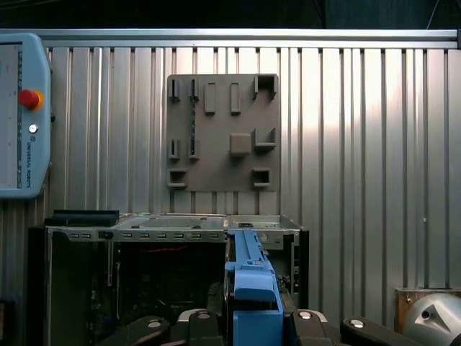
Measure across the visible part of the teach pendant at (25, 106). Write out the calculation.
Physical size ≈ 29.2 cm
Edges: (25, 32), (25, 198)
Apparent size = 198 - 32 = 166 px
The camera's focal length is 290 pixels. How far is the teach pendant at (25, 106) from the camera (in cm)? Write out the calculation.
Distance from the camera = focal length * physical size / apparent size = 290 * 29.2 / 166 = 51.0 cm
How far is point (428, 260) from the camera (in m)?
0.529
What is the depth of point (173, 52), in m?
0.539
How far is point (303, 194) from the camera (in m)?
0.531
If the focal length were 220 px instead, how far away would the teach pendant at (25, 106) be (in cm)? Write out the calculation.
Distance from the camera = focal length * physical size / apparent size = 220 * 29.2 / 166 = 38.7 cm
